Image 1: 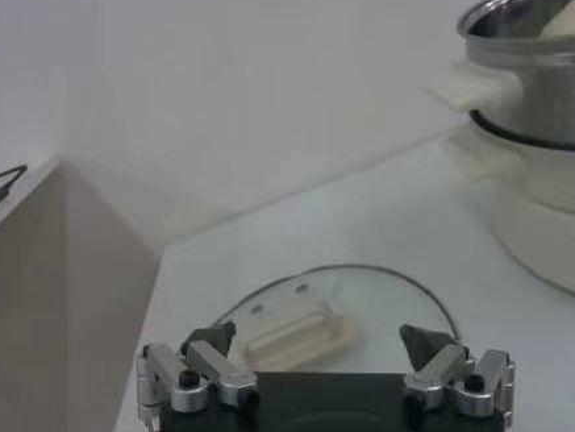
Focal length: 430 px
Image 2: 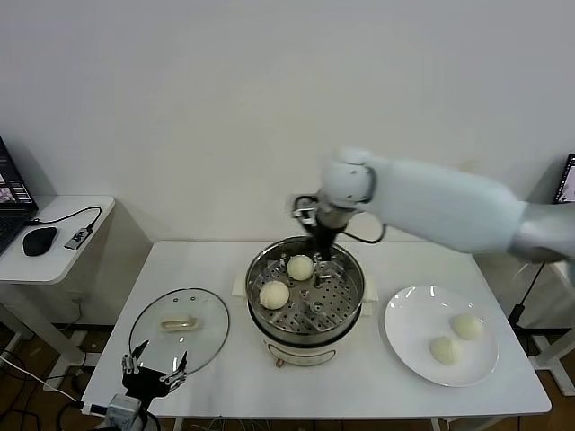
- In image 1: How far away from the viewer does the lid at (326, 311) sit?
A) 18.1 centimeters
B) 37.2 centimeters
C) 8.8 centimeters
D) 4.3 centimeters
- B) 37.2 centimeters
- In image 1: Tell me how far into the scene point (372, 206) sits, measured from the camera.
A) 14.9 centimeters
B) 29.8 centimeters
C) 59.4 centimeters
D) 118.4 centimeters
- C) 59.4 centimeters
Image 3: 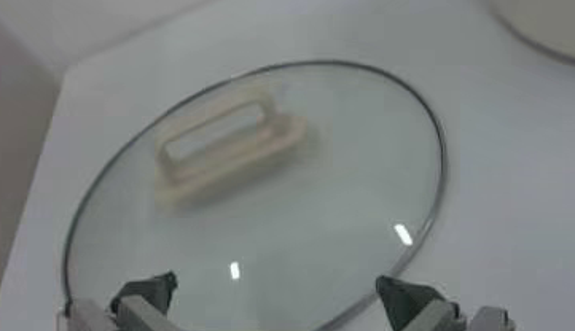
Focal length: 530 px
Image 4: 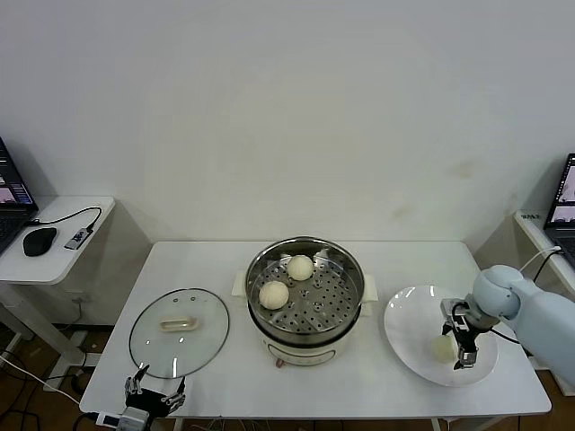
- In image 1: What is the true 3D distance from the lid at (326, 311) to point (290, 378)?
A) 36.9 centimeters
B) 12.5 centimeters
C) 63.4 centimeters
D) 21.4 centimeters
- D) 21.4 centimeters
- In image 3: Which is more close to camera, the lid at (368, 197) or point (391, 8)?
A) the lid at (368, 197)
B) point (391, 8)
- A) the lid at (368, 197)
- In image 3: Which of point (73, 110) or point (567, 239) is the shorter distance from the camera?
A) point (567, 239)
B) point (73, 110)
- A) point (567, 239)
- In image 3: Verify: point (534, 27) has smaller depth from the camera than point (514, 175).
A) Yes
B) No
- B) No
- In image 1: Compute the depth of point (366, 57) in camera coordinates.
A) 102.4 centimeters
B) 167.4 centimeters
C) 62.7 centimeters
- C) 62.7 centimeters
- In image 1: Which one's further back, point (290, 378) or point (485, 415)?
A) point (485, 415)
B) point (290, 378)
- B) point (290, 378)
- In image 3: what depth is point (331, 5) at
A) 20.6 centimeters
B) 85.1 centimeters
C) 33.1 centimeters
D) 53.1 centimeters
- D) 53.1 centimeters
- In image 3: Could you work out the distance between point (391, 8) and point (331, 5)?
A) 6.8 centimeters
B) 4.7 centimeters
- A) 6.8 centimeters
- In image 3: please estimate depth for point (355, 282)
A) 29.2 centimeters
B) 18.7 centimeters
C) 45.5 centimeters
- A) 29.2 centimeters
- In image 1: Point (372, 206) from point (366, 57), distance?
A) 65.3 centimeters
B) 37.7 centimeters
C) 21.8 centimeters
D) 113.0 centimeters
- C) 21.8 centimeters
